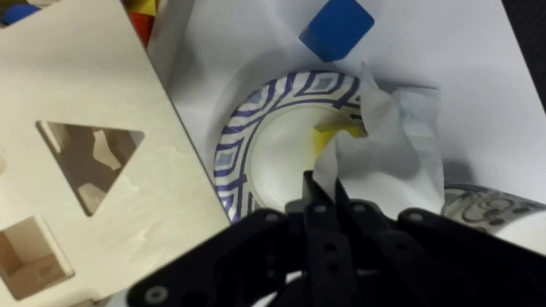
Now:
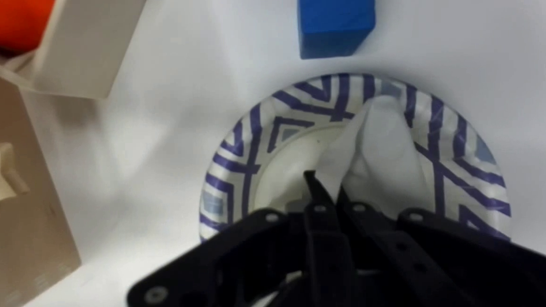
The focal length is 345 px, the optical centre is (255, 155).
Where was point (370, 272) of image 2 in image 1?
on the gripper
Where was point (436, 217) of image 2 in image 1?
on the gripper
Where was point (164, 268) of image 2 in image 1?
on the gripper
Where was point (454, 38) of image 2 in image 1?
[424, 19]
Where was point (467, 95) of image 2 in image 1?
[434, 59]
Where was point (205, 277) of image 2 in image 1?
on the gripper
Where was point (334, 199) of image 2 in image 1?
on the gripper
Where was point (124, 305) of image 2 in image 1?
on the gripper
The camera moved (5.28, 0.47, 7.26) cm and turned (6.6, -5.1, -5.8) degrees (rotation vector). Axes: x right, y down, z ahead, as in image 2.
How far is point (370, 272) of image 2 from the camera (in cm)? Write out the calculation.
Match in image 1: it moves with the camera, so can't triangulate
Estimated depth ≈ 9.8 cm
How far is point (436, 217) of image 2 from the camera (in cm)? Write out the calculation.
Match in image 1: it moves with the camera, so can't triangulate
Estimated depth ≈ 12.0 cm
